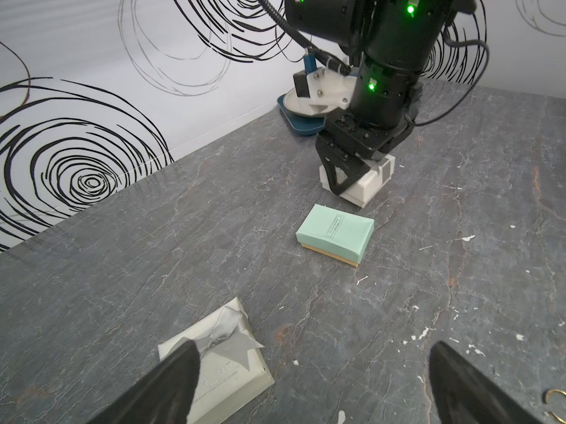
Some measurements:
For grasp planning: is the width of the mint-green box at 336,235 more than 3 centimeters? Return JSON. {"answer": true}
Seen from the camera, does the grey bow at 237,348 appear closer or farther than the grey ribbon at 386,170? Return JSON. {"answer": "closer"}
Considering only horizontal position, should the grey ribbon at 386,170 be moved right or left to be centred in the frame? Return JSON. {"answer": "left"}
Using the grey bow at 237,348 as the anchor, say whether the mint-green box at 336,235 is right or left of it in the image. Return JSON. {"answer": "right"}
Moving the mint-green box at 336,235 toward the grey bow at 237,348: up or down, as seen in the picture? Return JSON. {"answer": "down"}
